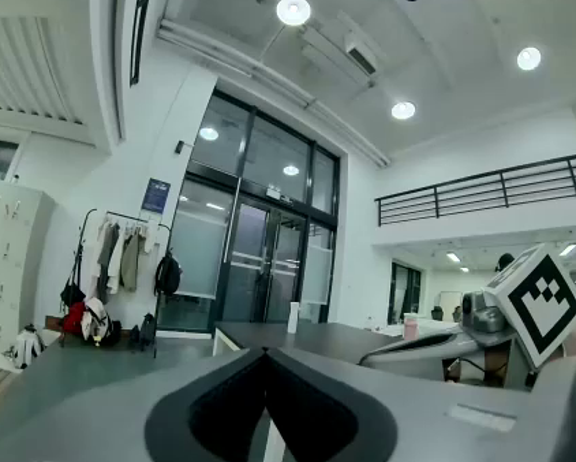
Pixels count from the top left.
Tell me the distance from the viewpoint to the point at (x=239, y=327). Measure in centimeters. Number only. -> 116.0
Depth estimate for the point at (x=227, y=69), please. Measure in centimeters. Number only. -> 333.4
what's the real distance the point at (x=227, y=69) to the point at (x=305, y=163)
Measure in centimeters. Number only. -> 259.3
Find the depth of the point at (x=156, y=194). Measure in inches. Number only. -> 97.7
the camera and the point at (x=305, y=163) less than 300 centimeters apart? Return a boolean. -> False
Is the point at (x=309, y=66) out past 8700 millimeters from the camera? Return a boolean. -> False
